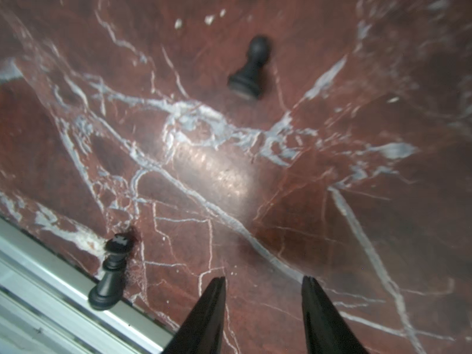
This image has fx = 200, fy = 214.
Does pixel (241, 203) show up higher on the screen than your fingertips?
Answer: yes
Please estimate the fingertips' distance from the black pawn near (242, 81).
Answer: approximately 8.7 cm
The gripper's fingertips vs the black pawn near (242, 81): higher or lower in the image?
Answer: lower
